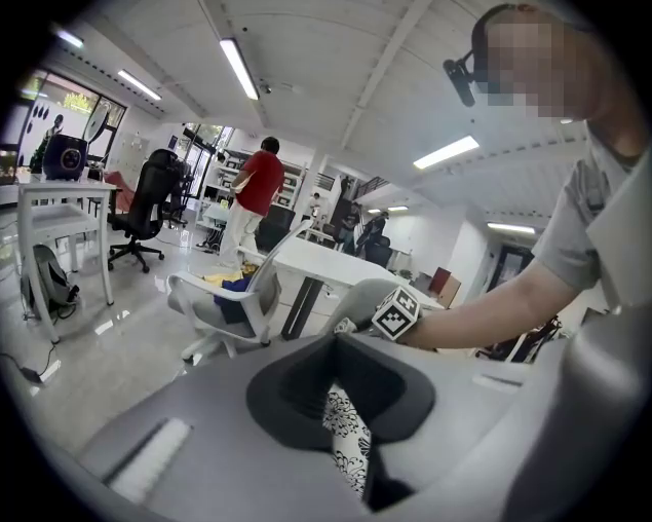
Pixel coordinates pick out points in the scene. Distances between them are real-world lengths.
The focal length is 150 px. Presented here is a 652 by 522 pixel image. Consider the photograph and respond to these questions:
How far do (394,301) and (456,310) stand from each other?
0.487 ft

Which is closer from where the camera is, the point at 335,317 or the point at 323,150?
the point at 335,317

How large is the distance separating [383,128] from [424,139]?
715 millimetres

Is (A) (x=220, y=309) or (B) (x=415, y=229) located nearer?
(A) (x=220, y=309)

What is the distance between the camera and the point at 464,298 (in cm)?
339.8

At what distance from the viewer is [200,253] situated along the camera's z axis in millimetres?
1913

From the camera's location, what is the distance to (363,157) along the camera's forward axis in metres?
3.236

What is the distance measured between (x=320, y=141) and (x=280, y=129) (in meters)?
1.002

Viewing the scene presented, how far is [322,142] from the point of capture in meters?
3.070

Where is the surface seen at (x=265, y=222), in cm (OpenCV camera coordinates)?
(-94.5, -60.0, 229.2)

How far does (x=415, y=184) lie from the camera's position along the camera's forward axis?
317.9cm

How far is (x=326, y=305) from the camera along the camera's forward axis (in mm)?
1868

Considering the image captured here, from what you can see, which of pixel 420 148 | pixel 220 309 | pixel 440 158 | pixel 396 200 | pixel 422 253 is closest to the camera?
pixel 220 309

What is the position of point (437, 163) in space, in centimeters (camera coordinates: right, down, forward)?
(215.9, -188.7, 229.6)

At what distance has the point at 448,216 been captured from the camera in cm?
337.4

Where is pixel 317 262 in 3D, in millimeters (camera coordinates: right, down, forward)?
(-32, 6, 593)

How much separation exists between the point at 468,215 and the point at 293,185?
4.214m

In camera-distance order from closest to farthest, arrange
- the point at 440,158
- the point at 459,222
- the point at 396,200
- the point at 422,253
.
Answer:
the point at 440,158 → the point at 459,222 → the point at 422,253 → the point at 396,200

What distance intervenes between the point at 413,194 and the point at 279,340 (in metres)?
4.486

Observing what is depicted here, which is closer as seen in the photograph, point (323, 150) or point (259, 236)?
point (259, 236)

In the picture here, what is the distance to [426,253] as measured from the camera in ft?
12.533

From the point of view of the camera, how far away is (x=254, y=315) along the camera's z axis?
1.803 ft

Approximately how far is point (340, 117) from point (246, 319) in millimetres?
3267
